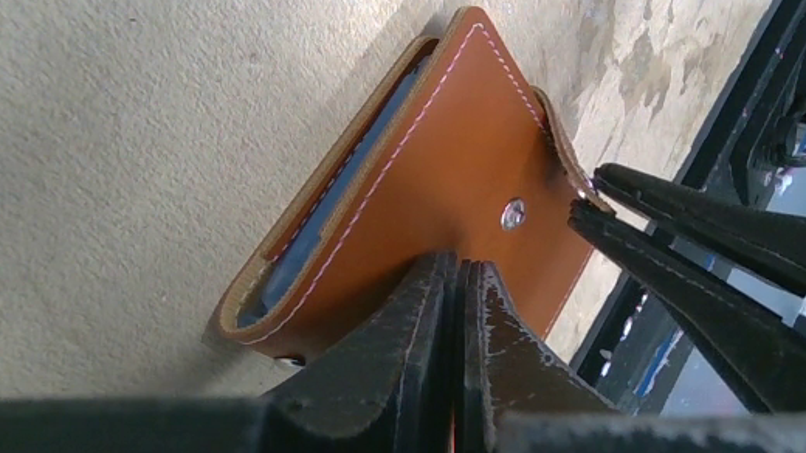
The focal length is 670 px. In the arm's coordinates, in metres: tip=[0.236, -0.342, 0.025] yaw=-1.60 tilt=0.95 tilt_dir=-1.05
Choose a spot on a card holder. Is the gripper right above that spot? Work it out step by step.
Card holder: at (448, 174)
Where the gripper would land: (398, 241)
Error right in the picture ≈ 0.001 m
Error up in the picture ≈ 0.021 m
Picture right, in the arm's axes = (cos(yaw), sin(yaw)) = (cos(-1.60), sin(-1.60)) = (-0.029, -1.000)
Picture up, in the arm's axes = (-sin(yaw), cos(yaw)) = (1.000, -0.029)
Move = error right × picture right + error up × picture up = 0.001 × (-0.029, -1.000) + 0.021 × (1.000, -0.029) = (0.021, -0.002) m
New position = tip + move = (0.236, -0.342) + (0.021, -0.002) = (0.257, -0.344) m
Length of the move = √(0.021² + (-0.002)²) = 0.021 m
Lined up (within 0.02 m)? 0.021 ≥ 0.02, so no
